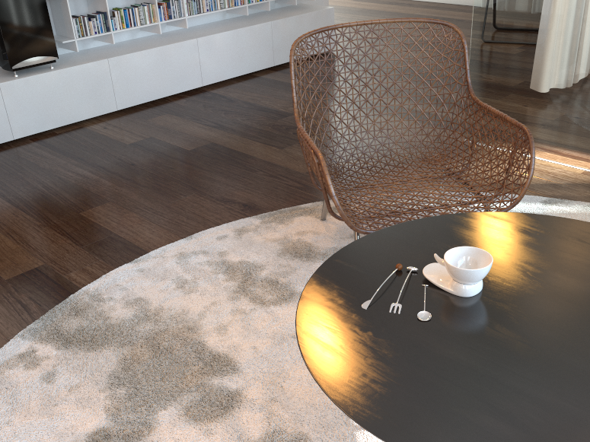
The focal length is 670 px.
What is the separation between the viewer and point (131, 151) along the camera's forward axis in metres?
3.49

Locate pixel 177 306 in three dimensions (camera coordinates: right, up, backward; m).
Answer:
(-0.37, -0.28, -2.15)

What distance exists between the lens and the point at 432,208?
2.26 meters

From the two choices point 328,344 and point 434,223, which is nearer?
point 328,344

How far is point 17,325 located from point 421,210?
135 centimetres

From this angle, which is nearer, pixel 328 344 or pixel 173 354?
pixel 328 344

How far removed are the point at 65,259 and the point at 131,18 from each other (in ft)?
7.03

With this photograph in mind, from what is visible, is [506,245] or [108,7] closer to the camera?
[506,245]

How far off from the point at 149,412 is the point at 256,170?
64.5 inches

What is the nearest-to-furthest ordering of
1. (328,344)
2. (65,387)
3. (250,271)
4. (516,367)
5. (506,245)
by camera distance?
(516,367)
(328,344)
(506,245)
(65,387)
(250,271)

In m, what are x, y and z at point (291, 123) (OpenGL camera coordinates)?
(-0.02, 0.54, -3.76)

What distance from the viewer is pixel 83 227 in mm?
2718

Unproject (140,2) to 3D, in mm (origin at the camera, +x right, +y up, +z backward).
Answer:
(-972, 1371, -4326)

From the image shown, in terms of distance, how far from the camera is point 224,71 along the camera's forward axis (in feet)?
15.0

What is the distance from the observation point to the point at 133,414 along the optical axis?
1.70m

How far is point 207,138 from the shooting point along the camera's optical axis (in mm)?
3602

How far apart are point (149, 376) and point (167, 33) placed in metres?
3.18

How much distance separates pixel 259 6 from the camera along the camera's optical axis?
4912mm

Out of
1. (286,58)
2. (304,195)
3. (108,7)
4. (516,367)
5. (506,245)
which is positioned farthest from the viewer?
(286,58)

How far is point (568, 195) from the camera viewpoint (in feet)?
9.02

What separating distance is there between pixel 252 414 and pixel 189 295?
0.63m

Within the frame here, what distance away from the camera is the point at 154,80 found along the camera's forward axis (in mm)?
4193

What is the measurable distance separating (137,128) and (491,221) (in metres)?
2.68
